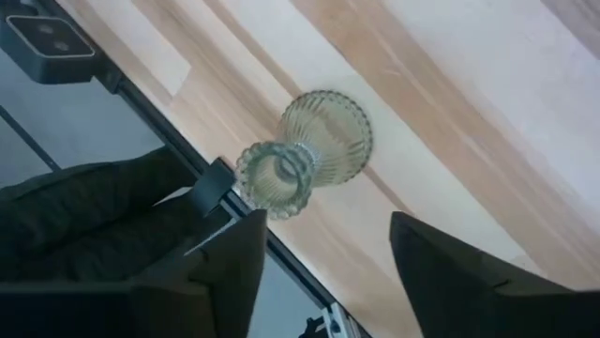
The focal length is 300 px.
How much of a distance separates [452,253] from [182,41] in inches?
9.13

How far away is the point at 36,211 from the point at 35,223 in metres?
0.03

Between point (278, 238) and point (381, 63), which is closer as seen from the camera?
point (381, 63)

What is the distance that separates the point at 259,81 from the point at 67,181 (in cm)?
71.5

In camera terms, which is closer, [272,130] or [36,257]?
[272,130]

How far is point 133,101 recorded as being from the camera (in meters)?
0.26

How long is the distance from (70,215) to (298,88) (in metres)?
0.69

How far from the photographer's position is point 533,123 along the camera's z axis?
0.558 feet

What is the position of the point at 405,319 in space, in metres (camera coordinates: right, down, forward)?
(0.084, 0.120, 0.243)

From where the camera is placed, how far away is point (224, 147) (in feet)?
0.81

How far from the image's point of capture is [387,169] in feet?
0.68

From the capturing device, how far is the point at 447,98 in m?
0.18

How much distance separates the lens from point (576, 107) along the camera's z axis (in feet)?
0.53

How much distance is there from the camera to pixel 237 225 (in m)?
0.09

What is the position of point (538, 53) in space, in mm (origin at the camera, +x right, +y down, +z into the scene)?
(126, -61, 159)

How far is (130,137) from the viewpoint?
1.26 m

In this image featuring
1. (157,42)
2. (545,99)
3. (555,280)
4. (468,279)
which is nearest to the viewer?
(468,279)

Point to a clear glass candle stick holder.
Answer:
[309, 155]
